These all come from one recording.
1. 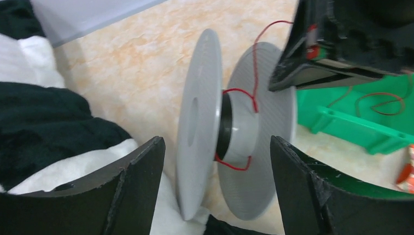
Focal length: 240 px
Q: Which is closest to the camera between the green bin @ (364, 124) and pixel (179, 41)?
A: green bin @ (364, 124)
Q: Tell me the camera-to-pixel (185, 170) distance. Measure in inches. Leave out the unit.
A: 9.6
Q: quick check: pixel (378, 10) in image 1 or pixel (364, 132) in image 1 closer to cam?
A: pixel (378, 10) in image 1
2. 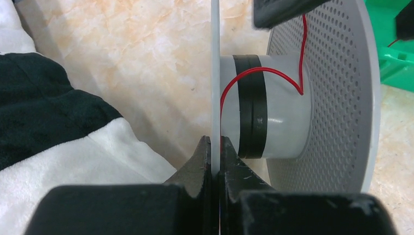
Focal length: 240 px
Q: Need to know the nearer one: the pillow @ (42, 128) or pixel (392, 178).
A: pillow @ (42, 128)
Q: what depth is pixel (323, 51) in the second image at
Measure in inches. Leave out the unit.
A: 5.1
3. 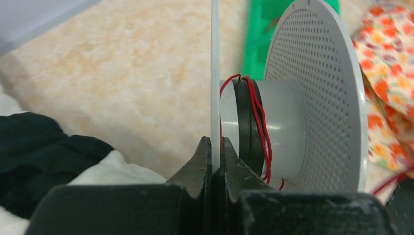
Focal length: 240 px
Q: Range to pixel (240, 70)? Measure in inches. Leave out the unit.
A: 19.5
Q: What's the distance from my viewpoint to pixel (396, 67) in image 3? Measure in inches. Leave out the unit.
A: 18.9
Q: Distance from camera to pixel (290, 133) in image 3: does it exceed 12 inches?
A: No
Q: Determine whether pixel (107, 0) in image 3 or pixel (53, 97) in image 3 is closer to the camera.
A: pixel (53, 97) in image 3
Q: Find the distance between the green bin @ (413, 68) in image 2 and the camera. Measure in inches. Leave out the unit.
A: 8.2
